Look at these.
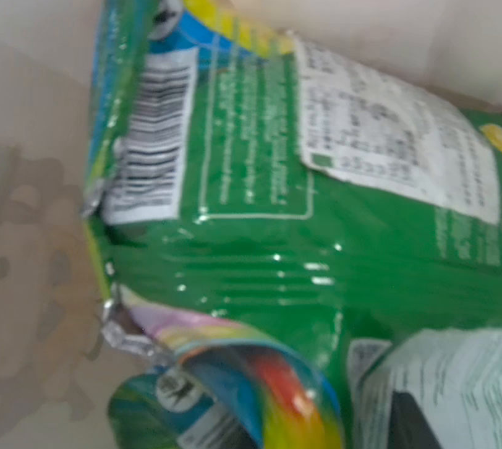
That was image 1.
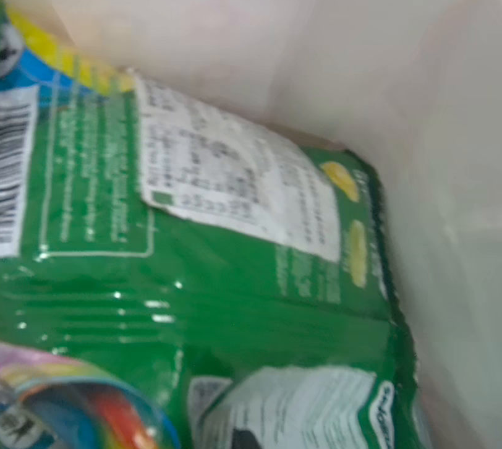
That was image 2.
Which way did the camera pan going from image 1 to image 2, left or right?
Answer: right
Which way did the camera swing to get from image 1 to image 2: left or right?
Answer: right
